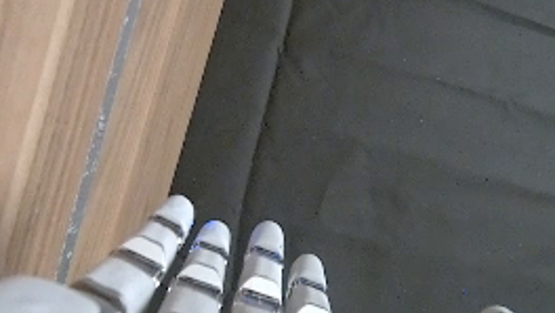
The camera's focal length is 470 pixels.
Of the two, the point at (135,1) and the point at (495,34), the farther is the point at (495,34).
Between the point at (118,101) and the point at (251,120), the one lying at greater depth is the point at (251,120).
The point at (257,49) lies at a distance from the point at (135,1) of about 10 in.
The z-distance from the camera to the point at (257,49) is 22 in.
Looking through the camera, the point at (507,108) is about 22 in away.
